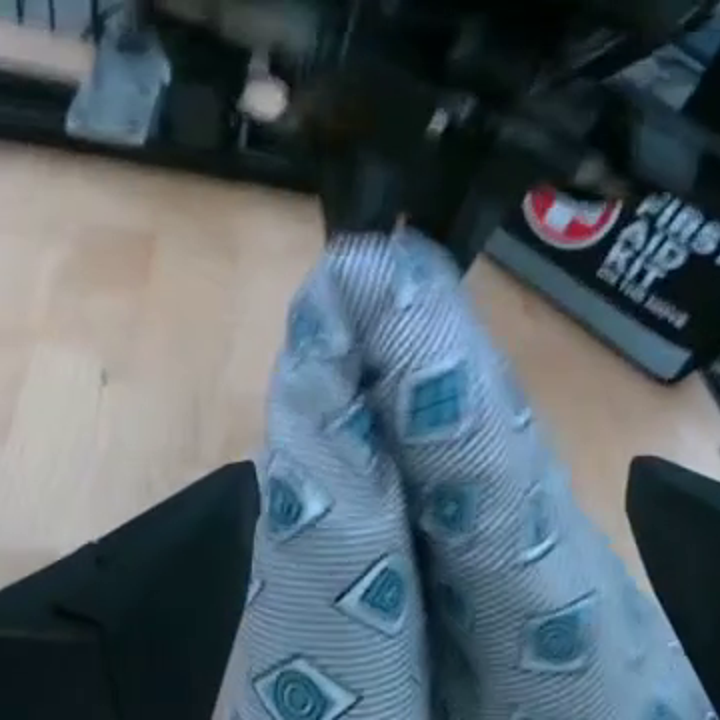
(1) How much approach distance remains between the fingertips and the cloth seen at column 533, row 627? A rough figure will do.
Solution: Around 3 centimeters
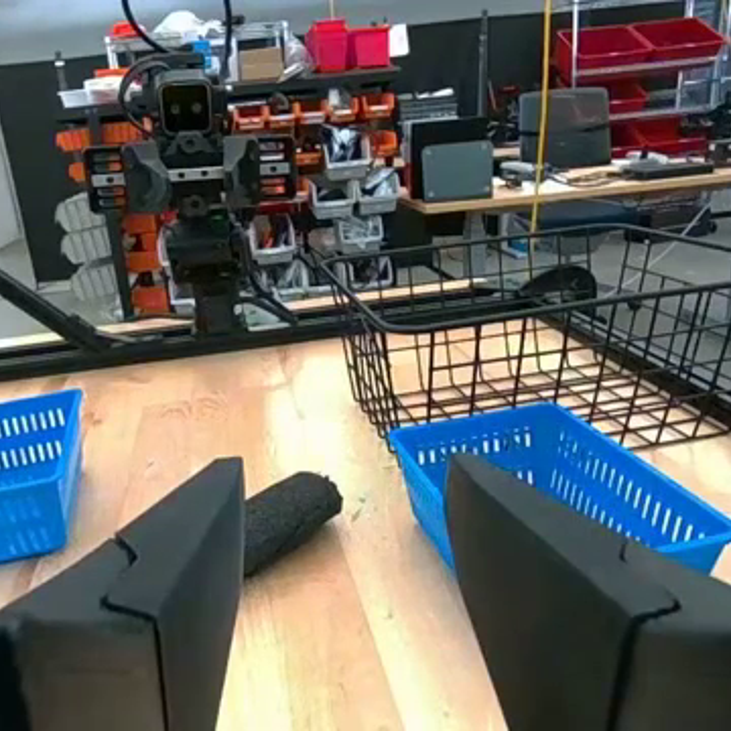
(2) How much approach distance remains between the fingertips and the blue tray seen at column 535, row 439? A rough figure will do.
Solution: Around 27 centimeters
